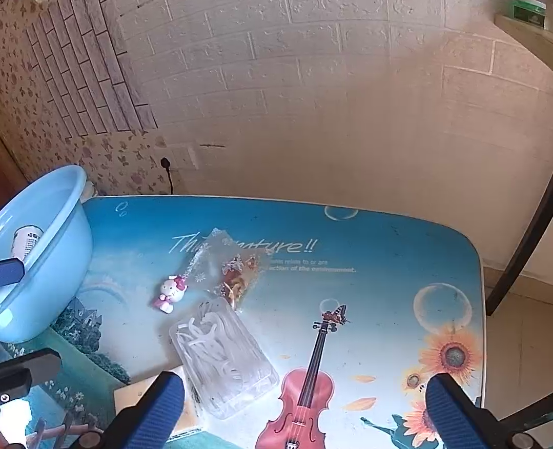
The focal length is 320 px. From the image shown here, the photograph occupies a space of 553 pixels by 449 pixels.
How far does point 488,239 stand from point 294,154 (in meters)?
0.567

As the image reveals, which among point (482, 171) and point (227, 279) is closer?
point (227, 279)

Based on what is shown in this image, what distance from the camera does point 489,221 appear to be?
0.665 metres

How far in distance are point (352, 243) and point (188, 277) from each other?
152 millimetres

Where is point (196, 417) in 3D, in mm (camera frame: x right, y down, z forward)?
(-56, 123, 173)

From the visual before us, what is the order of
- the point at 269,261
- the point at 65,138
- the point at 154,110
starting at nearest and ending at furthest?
1. the point at 269,261
2. the point at 154,110
3. the point at 65,138

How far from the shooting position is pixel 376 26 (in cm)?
50.2

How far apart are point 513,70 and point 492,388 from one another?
745 millimetres

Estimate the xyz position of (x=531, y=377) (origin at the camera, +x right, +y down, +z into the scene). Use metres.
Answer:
(0.684, 0.375, 0.556)

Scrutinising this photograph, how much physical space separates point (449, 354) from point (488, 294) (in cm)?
74.2

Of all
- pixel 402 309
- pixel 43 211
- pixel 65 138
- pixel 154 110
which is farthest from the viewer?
pixel 65 138

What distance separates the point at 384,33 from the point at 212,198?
0.460 m

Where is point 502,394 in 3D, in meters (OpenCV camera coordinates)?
(0.576, 0.406, 0.555)

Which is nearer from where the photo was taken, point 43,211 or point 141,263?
point 141,263

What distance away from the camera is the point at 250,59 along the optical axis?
2.187 feet

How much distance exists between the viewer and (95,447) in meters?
0.057

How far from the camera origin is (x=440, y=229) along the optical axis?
280 mm

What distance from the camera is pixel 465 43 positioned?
1.436ft

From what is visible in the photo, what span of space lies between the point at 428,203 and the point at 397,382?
0.645 metres

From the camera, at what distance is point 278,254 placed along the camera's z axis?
0.292 meters

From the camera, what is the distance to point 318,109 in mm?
695

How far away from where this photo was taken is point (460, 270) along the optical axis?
0.241 m
